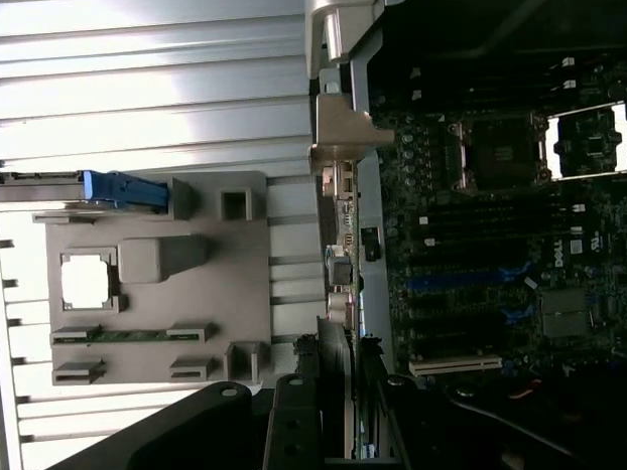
**How far into the scene is pixel (68, 219), counting from the camera?**
35.1 cm.

**How far into the scene is pixel (495, 19), counting from the camera?**
30.6 cm.

**How far into the scene is pixel (314, 301), counting from the camera?**
40.0 cm.

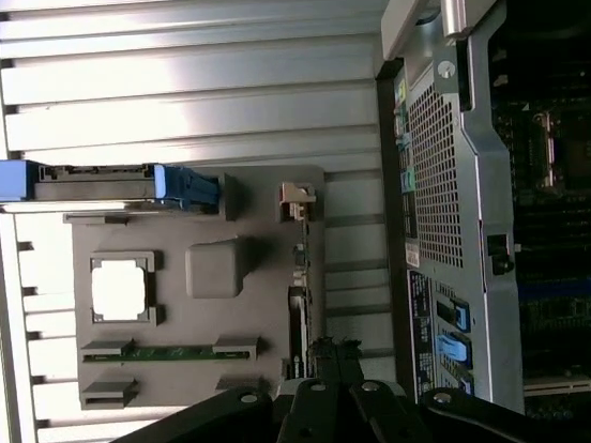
**How far into the scene is pixel (5, 31), counting from the camera?**
38.0 cm.

**How far into the scene is pixel (288, 100), counting from the camera?**
37.1 cm.

**How far into the scene is pixel (491, 315), counting from the camera?**
20.0 cm.

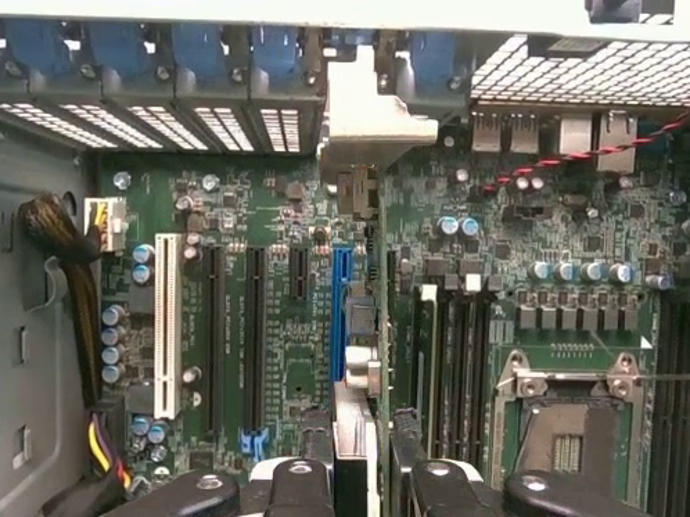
**How far into the scene is pixel (139, 307), counting from the camera?**
25.3 cm.

**How far into the scene is pixel (121, 313), counting from the camera?**
25.4 cm.

**How far into the scene is pixel (600, 398), counting from the camera?**
27.3 cm.

